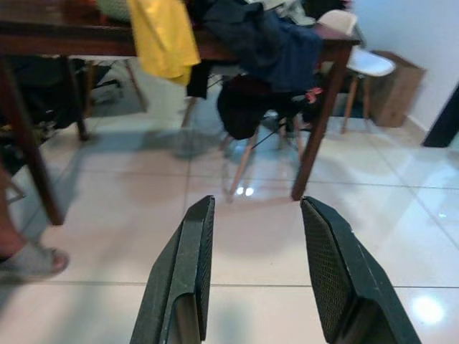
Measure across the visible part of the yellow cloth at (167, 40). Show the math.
Physical size: about 13.7 cm
Edge pixels: (135, 47), (194, 36)
Apparent size = sqrt((194 - 135)^2 + (47 - 36)^2) = 60 px
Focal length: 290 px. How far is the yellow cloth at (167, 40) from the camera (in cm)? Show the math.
Distance = focal length * physical size / apparent size = 290 * 13.7 / 60 = 66.2 cm
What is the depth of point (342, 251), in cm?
7.7
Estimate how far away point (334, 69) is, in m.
0.863
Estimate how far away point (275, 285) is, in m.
0.869
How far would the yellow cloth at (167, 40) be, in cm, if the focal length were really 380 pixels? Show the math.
Distance = focal length * physical size / apparent size = 380 * 13.7 / 60 = 86.8 cm
